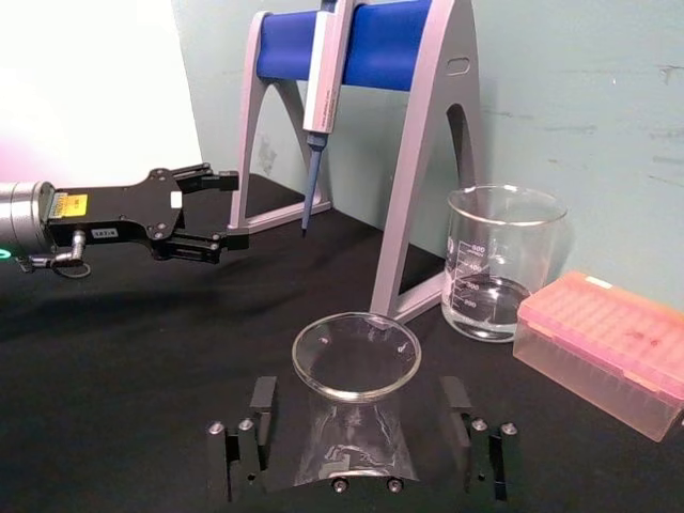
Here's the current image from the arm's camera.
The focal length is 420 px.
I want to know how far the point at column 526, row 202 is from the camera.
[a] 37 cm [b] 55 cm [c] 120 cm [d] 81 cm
a
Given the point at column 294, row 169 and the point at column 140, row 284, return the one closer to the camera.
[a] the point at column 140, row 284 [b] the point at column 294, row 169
a
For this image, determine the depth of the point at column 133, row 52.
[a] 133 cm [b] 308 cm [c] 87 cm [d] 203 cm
c
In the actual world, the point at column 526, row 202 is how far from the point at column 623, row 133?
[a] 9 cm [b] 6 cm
a
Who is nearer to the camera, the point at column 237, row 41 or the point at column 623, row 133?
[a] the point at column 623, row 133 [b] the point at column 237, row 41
a
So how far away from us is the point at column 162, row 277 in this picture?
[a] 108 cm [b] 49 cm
b
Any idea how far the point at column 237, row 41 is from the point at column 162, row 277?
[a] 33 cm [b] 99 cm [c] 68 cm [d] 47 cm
d
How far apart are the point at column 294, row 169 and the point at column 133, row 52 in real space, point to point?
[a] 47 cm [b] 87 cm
a
